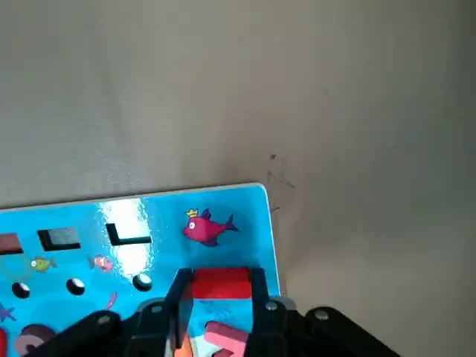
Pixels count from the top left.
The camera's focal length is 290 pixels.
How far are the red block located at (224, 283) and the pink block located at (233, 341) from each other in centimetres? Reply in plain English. Just about 4.6 cm.
